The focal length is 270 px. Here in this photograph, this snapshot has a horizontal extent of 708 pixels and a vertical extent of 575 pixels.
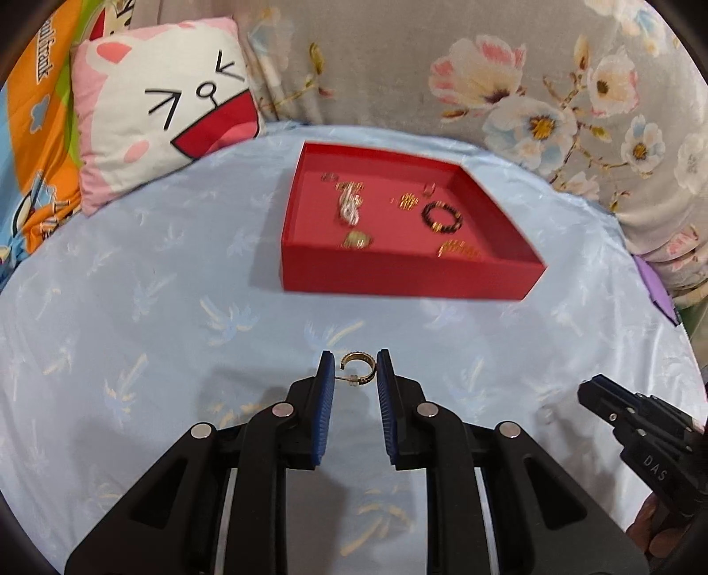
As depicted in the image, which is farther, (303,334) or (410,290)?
(410,290)

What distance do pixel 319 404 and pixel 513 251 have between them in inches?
10.77

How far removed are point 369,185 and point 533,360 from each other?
0.983 feet

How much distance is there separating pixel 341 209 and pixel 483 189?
0.640 ft

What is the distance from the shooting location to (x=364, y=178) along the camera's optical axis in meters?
0.377

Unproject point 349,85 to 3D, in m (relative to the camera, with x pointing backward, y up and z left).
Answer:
(-0.424, 0.394, 0.009)

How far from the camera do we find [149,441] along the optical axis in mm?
111

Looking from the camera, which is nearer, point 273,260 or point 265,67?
point 273,260

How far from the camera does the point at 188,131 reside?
1.011 ft

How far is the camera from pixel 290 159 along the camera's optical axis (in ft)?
1.264

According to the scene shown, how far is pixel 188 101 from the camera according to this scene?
0.284 meters

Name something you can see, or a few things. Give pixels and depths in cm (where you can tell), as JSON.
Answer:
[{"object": "cartoon cushion", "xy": [168, 115], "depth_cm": 27.0}, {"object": "red tray", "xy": [412, 277], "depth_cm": 20.8}, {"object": "light blue bedsheet", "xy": [155, 310], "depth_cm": 17.5}, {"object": "beaded bracelet", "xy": [441, 217]}, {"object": "gold hoop earring", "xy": [357, 368]}]

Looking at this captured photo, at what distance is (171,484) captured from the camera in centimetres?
4.6

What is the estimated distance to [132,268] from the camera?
0.198 metres

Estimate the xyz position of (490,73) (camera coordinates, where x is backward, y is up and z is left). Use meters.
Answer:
(-0.344, 0.402, -0.255)

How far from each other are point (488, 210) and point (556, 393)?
0.235m

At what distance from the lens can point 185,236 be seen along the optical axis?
239 millimetres

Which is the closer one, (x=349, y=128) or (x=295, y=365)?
(x=295, y=365)
